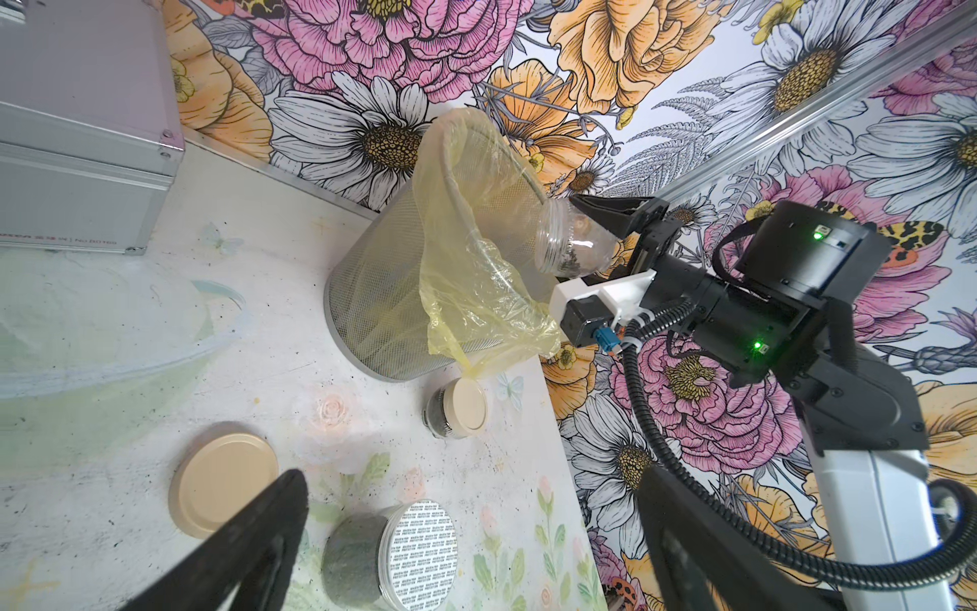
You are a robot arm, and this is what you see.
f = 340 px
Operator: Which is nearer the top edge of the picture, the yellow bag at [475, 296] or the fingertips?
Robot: the yellow bag at [475, 296]
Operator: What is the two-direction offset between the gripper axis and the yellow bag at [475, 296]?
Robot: left: 0.2 cm and down: 5.7 cm
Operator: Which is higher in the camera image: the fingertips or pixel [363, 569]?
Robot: the fingertips
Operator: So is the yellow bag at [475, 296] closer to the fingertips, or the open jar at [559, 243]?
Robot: the yellow bag
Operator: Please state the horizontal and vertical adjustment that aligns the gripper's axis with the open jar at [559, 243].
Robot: right: 8.8 cm and down: 3.1 cm
